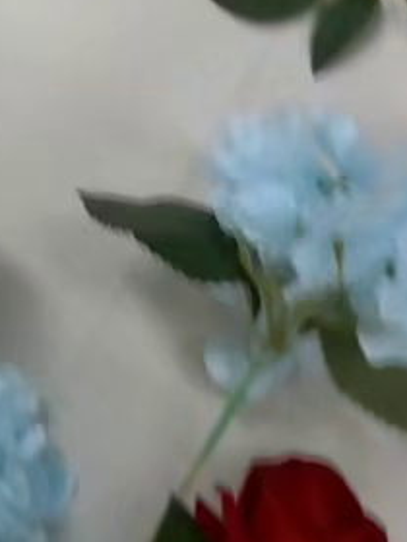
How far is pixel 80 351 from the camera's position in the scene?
1.400ft

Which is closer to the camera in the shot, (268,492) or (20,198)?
(268,492)

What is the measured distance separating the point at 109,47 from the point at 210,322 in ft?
0.622

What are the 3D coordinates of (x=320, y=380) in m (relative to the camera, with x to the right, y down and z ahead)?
(0.058, 0.053, 0.378)

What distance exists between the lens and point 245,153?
1.046ft

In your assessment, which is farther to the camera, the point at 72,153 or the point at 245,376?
the point at 72,153

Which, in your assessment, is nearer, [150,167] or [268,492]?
[268,492]

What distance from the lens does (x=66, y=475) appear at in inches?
16.01

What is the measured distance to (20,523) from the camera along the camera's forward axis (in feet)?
1.204

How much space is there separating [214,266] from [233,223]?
1.28 inches

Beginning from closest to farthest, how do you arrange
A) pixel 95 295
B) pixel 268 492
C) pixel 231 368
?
pixel 268 492
pixel 231 368
pixel 95 295

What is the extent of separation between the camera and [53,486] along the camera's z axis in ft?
1.302

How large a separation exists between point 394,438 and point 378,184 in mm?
129

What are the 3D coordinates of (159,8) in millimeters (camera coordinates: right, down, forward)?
(-28, -165, 465)

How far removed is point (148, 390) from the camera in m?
0.408

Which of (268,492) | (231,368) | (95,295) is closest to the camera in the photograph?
(268,492)

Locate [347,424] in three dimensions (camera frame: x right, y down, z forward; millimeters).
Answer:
(69, 72, 369)

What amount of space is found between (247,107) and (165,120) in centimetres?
5.0

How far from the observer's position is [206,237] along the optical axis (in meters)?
0.352

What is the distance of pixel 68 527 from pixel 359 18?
30.9 cm

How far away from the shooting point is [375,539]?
1.035 ft

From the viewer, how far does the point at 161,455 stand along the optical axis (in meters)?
0.397

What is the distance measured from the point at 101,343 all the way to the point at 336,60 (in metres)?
0.202
